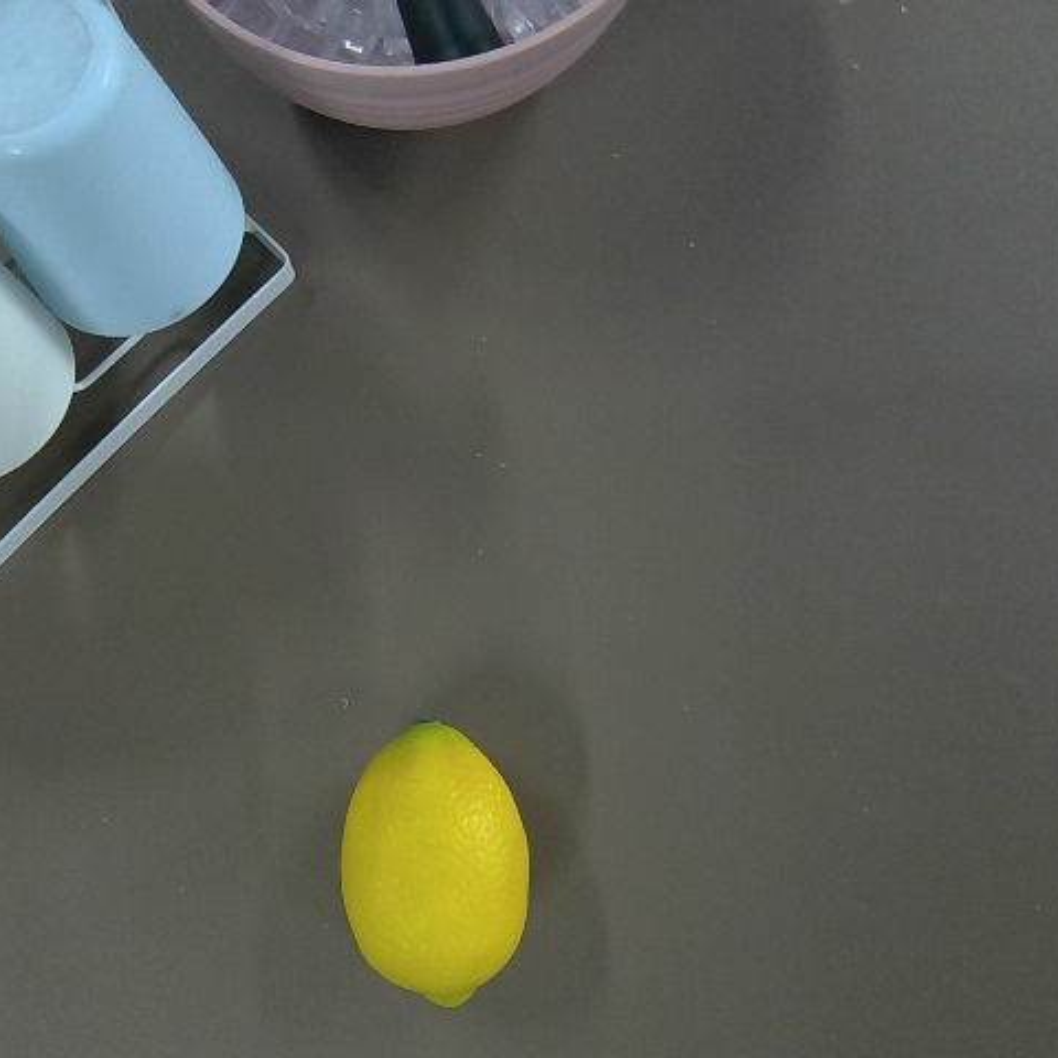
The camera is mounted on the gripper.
Q: Any idea how wide the yellow lemon at x=437, y=862 is?
A: Close to 6.4cm.
Q: At what distance from the camera does the yellow lemon at x=437, y=862 appear?
A: Roughly 33.1cm from the viewpoint.
Q: Whats the length of the yellow lemon at x=437, y=862
A: About 9.3cm, I think.
